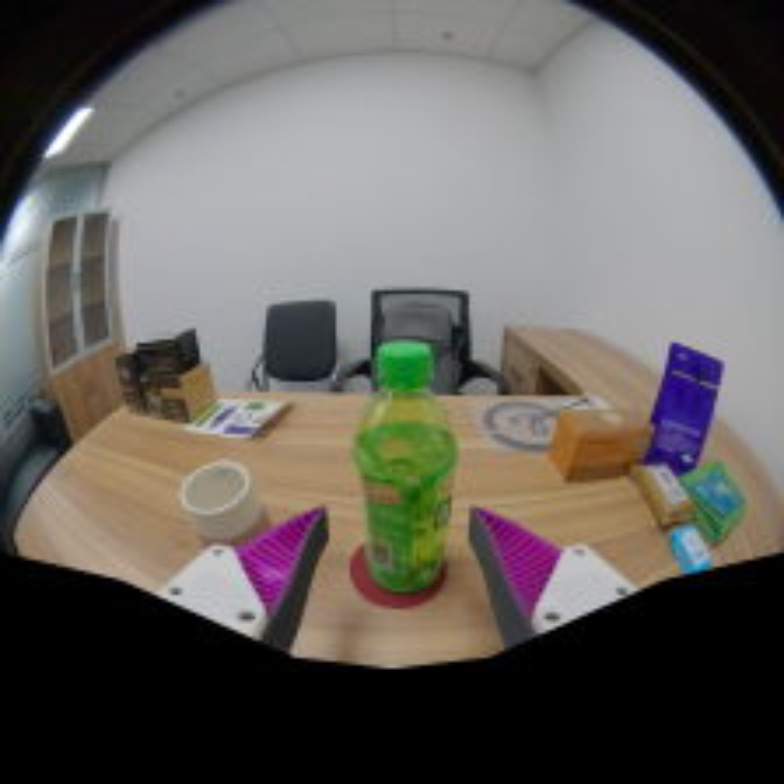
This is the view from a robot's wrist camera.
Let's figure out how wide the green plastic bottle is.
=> About 5.1 cm.
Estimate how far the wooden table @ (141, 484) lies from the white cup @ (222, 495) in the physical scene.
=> About 20.2 cm.
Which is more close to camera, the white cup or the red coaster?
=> The red coaster.
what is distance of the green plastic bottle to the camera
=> About 15.1 cm.
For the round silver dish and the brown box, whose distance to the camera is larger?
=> The round silver dish.
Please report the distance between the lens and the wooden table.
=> About 31.5 cm.
